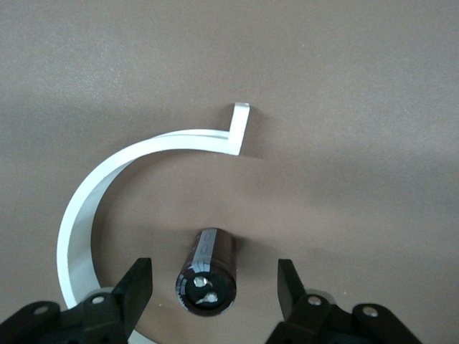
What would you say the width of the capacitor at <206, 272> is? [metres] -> Roughly 0.027 metres.
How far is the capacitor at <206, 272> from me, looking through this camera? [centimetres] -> Roughly 13.0 centimetres.
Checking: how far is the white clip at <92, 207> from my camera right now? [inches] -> Roughly 6.5 inches.
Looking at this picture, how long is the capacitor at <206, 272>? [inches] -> Roughly 2.0 inches.
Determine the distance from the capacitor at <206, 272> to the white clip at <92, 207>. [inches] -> Roughly 3.3 inches.
